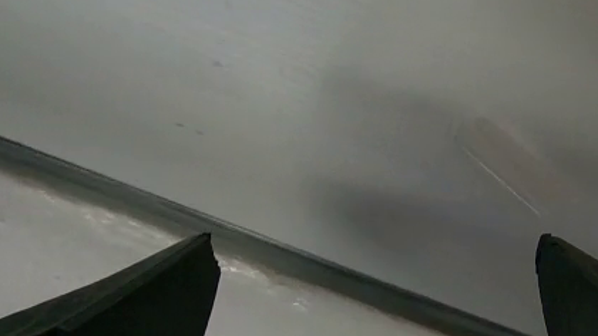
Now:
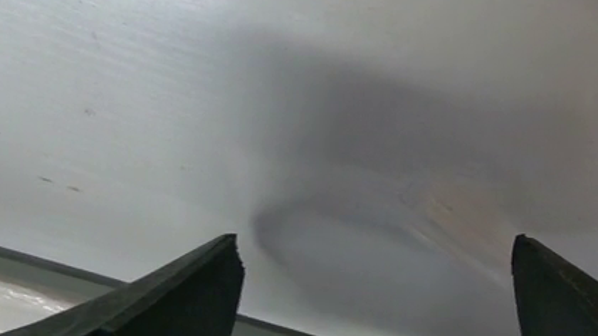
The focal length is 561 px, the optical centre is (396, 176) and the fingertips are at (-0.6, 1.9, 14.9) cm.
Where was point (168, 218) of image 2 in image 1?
[266, 158]
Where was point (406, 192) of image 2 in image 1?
[460, 135]
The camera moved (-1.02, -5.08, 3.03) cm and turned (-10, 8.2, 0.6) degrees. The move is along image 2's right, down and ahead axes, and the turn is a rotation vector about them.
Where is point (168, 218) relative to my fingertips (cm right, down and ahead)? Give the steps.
Match in image 1: (266, 158)
Lens distortion: small
Without the rotation = (266, 158) rotated by (10, -8.2, -0.6) degrees = (173, 57)
Parallax in y = 57 - 218 = -161 px
Pixels from centre = 57 - 176 = -119 px
Depth = (focal length * move down - pixels from centre * move ahead) / parallax = (561 * (-5.08) - (-119) * 3.03) / (-161) = (-2849.88 - (-360.57)) / (-161) = -2489.31 / (-161) = 15.5 cm
Right of the camera = (x - centre x) * depth / focal length = (168 - 396) * 15.5 / 561 = -6.3 cm
Down from the camera = (y - centre y) * depth / focal length = (218 - 176) * 15.5 / 561 = 1.2 cm
Offset = (right, down, depth) - fingertips = (-6.3, 1.2, 15.5) - (-0.6, 1.9, 14.9) = (-5.7, -0.7, 0.6) cm
Between the fingers? no
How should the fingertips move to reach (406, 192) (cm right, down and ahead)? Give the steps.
Match in image 1: (460, 135)
Lens distortion: small
Without the rotation = (460, 135) rotated by (10, -8.2, -0.6) degrees = (379, 34)
Parallax in y = 34 - 192 = -158 px
Pixels from centre = 34 - 176 = -142 px
Depth = (focal length * move down - pixels from centre * move ahead) / parallax = (561 * (-5.08) - (-142) * 3.03) / (-158) = (-2849.88 - (-430.26)) / (-158) = -2419.62 / (-158) = 15.3 cm
Right of the camera = (x - centre x) * depth / focal length = (406 - 396) * 15.3 / 561 = 0.3 cm
Down from the camera = (y - centre y) * depth / focal length = (192 - 176) * 15.3 / 561 = 0.4 cm
Offset = (right, down, depth) - fingertips = (0.3, 0.4, 15.3) - (-0.6, 1.9, 14.9) = (0.9, -1.5, 0.4) cm
Between the fingers? maybe
